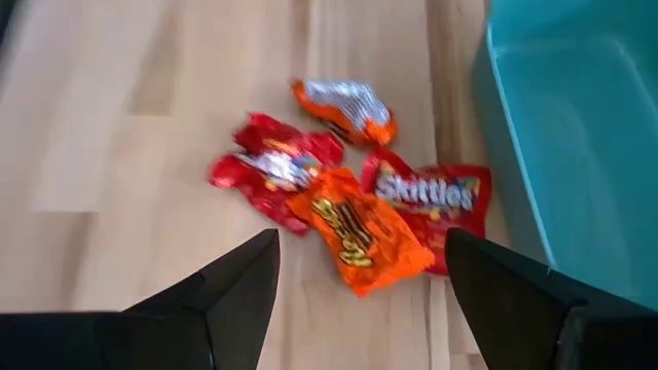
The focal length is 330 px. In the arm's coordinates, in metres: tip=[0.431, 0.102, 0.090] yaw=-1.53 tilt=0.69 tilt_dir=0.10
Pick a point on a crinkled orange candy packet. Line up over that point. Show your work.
Crinkled orange candy packet: at (380, 255)
Where the gripper would land: (362, 263)
Gap right in the picture ≈ 0.010 m
Gap up in the picture ≈ 0.004 m
Picture right, in the arm's axes = (cos(yaw), sin(yaw)) = (cos(-1.53), sin(-1.53)) = (0.041, -0.999)
Picture up, in the arm's axes = (-sin(yaw), cos(yaw)) = (0.999, 0.041)
Move = gap right × picture right + gap up × picture up = 0.010 × (0.041, -0.999) + 0.004 × (0.999, 0.041) = (0.004, -0.010) m
Goal = tip + move = (0.431, 0.102) + (0.004, -0.010) = (0.435, 0.092) m
Length of the move = √(0.004² + (-0.010)²) = 0.011 m
Already lined up (within 0.02 m)? 0.011 < 0.02, so yes
